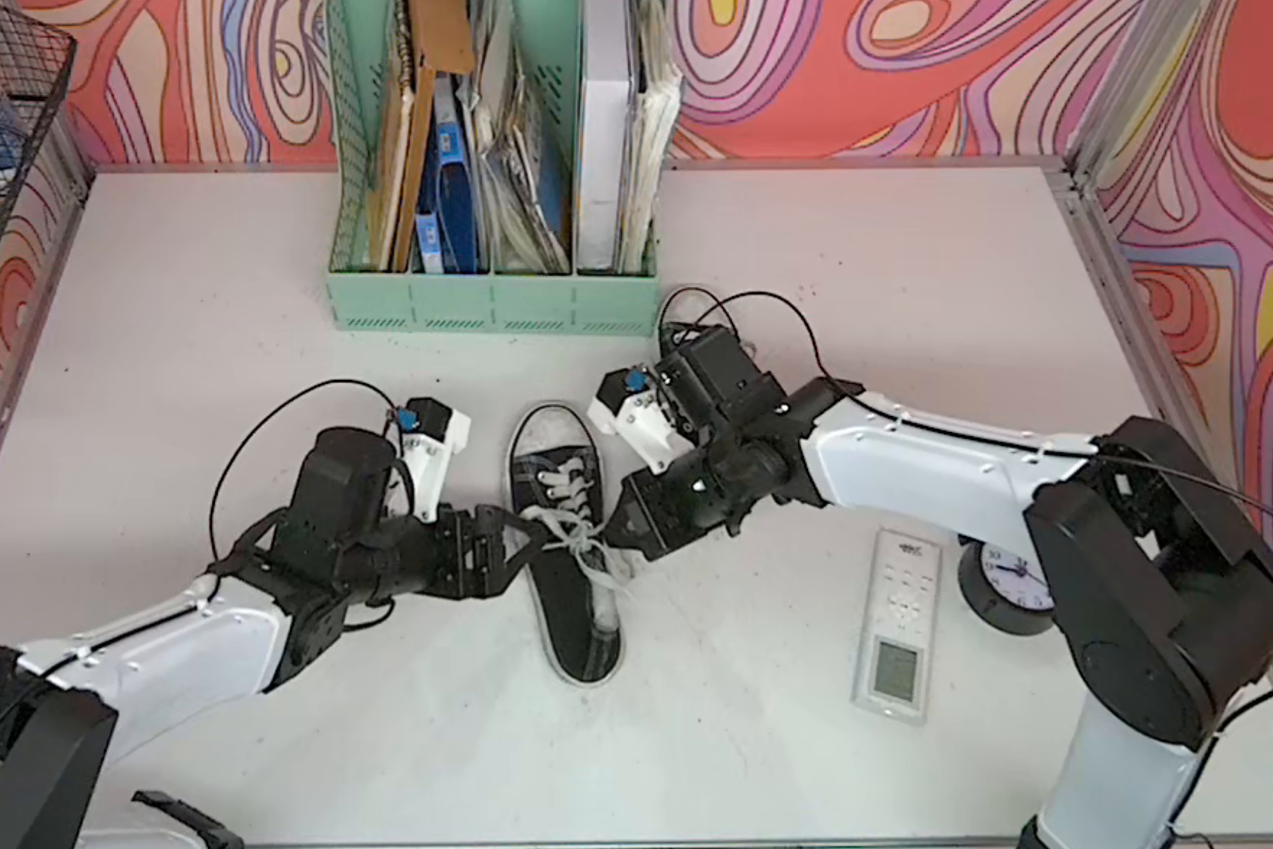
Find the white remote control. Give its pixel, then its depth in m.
(894, 647), 0.858 m
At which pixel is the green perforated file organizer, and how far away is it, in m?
(360, 298), 1.040 m
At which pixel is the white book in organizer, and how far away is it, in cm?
(595, 250), 110.0 cm
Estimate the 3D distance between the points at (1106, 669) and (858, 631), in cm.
39.9
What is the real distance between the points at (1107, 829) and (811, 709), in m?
0.268
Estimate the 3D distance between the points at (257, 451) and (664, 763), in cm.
39.7
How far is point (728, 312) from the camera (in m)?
1.057
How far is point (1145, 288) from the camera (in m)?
1.171
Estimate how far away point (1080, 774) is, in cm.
60.0
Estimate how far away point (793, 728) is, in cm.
84.4
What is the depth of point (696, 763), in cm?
82.2
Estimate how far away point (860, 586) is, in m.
0.912
